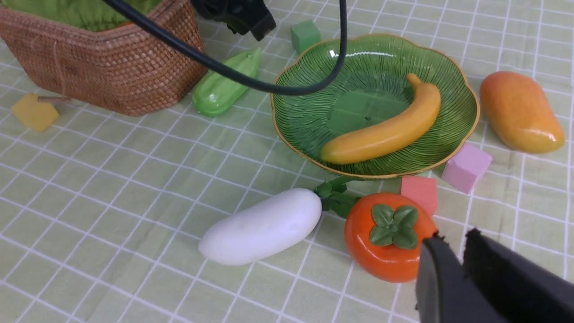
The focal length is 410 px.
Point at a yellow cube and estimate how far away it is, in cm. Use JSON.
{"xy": [33, 112], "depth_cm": 55.2}
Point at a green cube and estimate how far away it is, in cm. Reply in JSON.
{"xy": [305, 35], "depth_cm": 60.4}
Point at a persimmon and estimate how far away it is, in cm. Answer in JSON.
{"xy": [387, 235], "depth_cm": 37.1}
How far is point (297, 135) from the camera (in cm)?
51.4
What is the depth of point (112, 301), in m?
0.41
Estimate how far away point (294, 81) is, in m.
0.55
